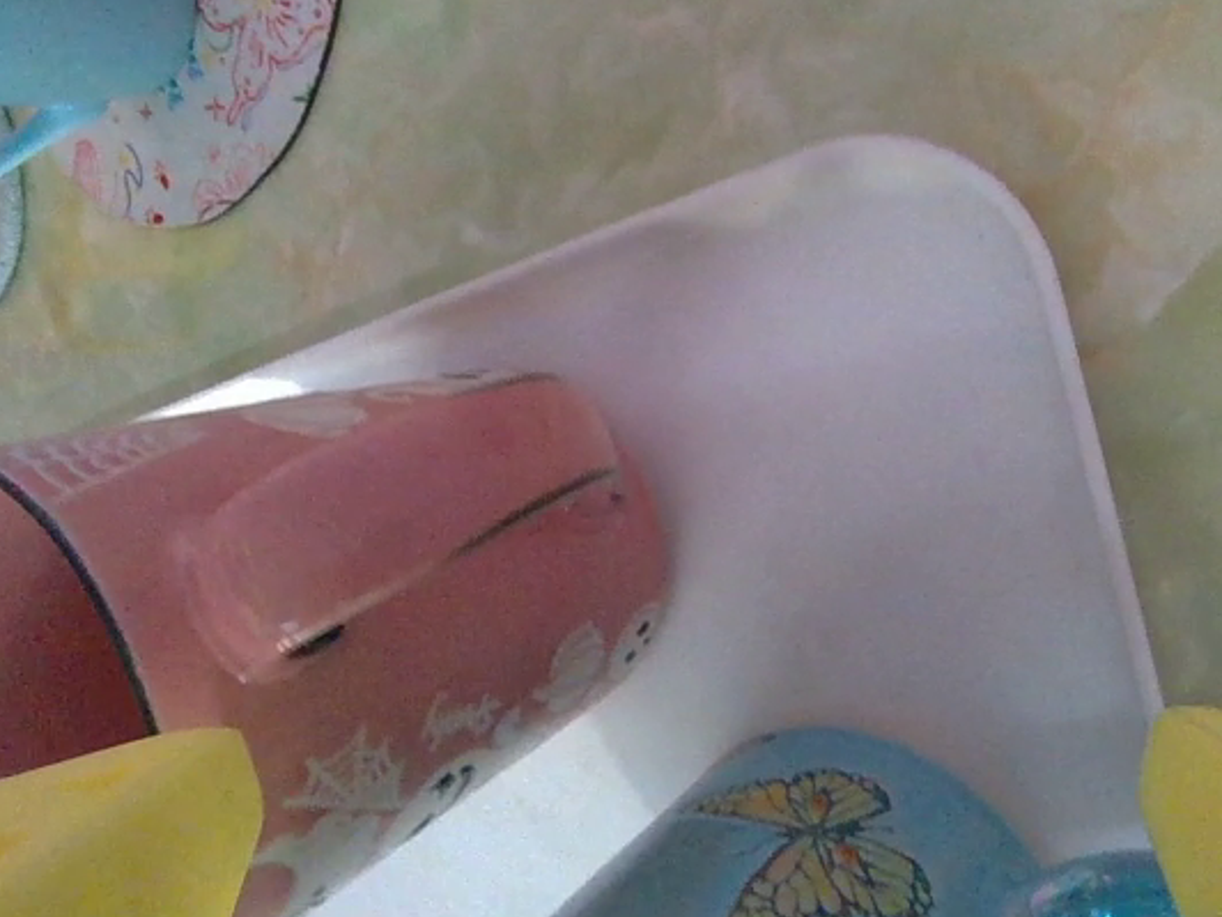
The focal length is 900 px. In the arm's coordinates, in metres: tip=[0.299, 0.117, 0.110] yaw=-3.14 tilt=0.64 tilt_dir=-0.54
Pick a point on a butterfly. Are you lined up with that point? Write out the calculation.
Butterfly: pixel (830, 869)
Going straight down, the gripper lands at: (955, 546)
Error right in the image ~ -0.006 m
Error up in the image ~ -0.042 m
Image right, in the arm's axes = (cos(yaw), sin(yaw)) = (cos(-3.14), sin(-3.14)) = (-1.000, -0.002)
Image up, in the arm's axes = (-sin(yaw), cos(yaw)) = (0.002, -1.000)
Move = error right * image right + error up * image up = -0.006 * (-1.000, -0.002) + (-0.042) * (0.002, -1.000) = (0.006, 0.042) m
New position = tip + move = (0.299, 0.117) + (0.006, 0.042) = (0.305, 0.159) m
Distance to move = sqrt(0.006**2 + 0.042**2) = 0.042 m
Lined up (within 0.02 m)? 0.042 >= 0.02, so no
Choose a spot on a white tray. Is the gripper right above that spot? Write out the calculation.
White tray: pixel (825, 341)
Going straight down, the gripper lands at: (955, 546)
Error right in the image ~ -0.026 m
Error up in the image ~ 0.039 m
Image right, in the arm's axes = (cos(yaw), sin(yaw)) = (cos(-3.14), sin(-3.14)) = (-1.000, -0.002)
Image up, in the arm's axes = (-sin(yaw), cos(yaw)) = (0.002, -1.000)
Move = error right * image right + error up * image up = -0.026 * (-1.000, -0.002) + 0.039 * (0.002, -1.000) = (0.026, -0.039) m
New position = tip + move = (0.299, 0.117) + (0.026, -0.039) = (0.325, 0.078) m
Distance to move = sqrt(0.026**2 + (-0.039)**2) = 0.047 m
Lined up (within 0.02 m)? 0.047 >= 0.02, so no
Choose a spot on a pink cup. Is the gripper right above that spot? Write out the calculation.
Pink cup: pixel (274, 534)
Going straight down, the gripper lands at: (955, 546)
Error right in the image ~ -0.045 m
Error up in the image ~ 0.022 m
Image right, in the arm's axes = (cos(yaw), sin(yaw)) = (cos(-3.14), sin(-3.14)) = (-1.000, -0.002)
Image up, in the arm's axes = (-sin(yaw), cos(yaw)) = (0.002, -1.000)
Move = error right * image right + error up * image up = -0.045 * (-1.000, -0.002) + 0.022 * (0.002, -1.000) = (0.045, -0.022) m
New position = tip + move = (0.299, 0.117) + (0.045, -0.022) = (0.344, 0.095) m
Distance to move = sqrt(0.045**2 + (-0.022)**2) = 0.050 m
Lined up (within 0.02 m)? 0.050 >= 0.02, so no
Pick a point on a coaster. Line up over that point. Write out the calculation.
Coaster: pixel (178, 155)
Going straight down, the gripper lands at: (955, 546)
Error right in the image ~ -0.242 m
Error up in the image ~ 0.097 m
Image right, in the arm's axes = (cos(yaw), sin(yaw)) = (cos(-3.14), sin(-3.14)) = (-1.000, -0.002)
Image up, in the arm's axes = (-sin(yaw), cos(yaw)) = (0.002, -1.000)
Move = error right * image right + error up * image up = -0.242 * (-1.000, -0.002) + 0.097 * (0.002, -1.000) = (0.242, -0.097) m
New position = tip + move = (0.299, 0.117) + (0.242, -0.097) = (0.541, 0.020) m
Distance to move = sqrt(0.242**2 + (-0.097)**2) = 0.261 m
Already lined up (within 0.02 m)? 0.261 >= 0.02, so no
